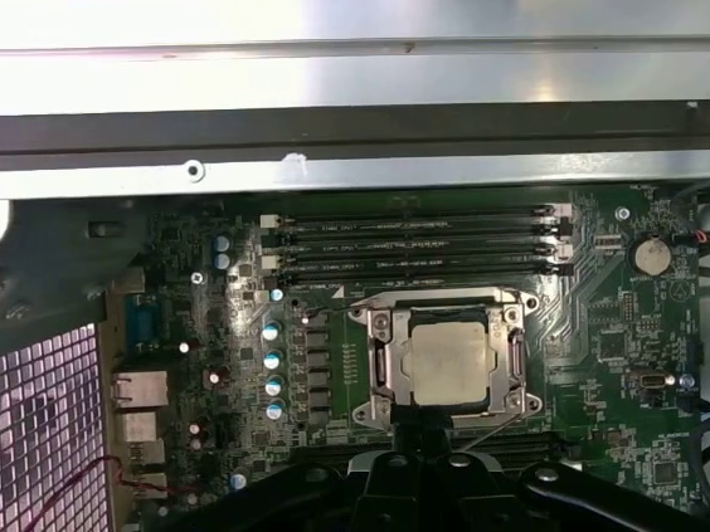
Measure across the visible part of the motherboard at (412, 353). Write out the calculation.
True size ~ 30.5 cm
Opposite edges: (123, 365), (699, 343)
Size in the image = sqrt((699 - 123)**2 + (365 - 343)**2) = 576 px
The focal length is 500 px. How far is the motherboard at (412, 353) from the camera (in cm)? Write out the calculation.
Distance = focal length * true size / size in the image = 500 * 30.5 / 576 = 26.5 cm
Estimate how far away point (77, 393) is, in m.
0.208
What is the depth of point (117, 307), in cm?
24.2
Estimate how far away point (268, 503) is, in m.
0.097
